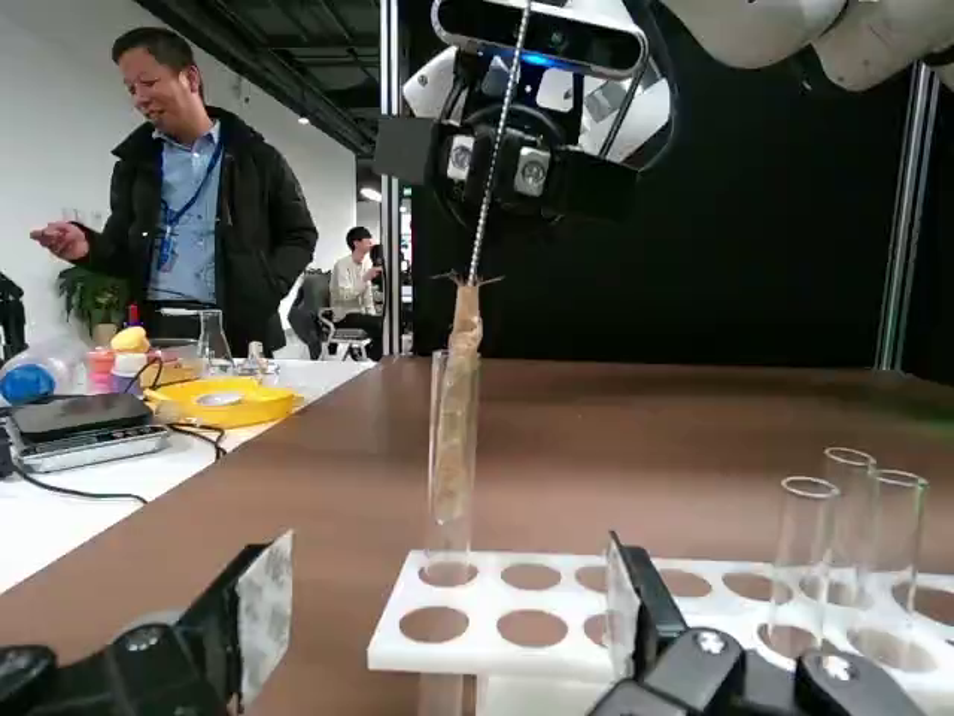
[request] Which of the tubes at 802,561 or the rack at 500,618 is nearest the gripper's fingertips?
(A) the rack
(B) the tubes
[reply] A
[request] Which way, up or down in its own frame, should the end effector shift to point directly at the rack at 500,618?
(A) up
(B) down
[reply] B
